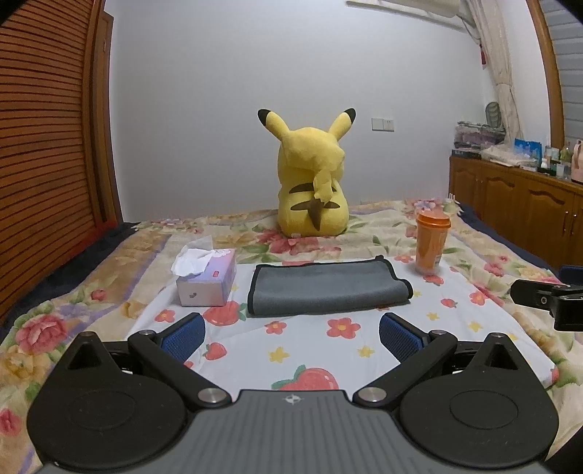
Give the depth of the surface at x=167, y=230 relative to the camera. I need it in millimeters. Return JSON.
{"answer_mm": 923}
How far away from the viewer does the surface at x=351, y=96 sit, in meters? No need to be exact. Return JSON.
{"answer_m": 1.60}
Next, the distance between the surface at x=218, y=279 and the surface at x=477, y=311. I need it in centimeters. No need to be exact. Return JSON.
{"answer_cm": 49}
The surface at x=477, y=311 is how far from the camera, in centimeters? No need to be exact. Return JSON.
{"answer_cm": 42}
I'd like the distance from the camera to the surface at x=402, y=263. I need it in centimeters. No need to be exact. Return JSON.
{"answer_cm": 63}
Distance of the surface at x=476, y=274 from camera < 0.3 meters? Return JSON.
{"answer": false}
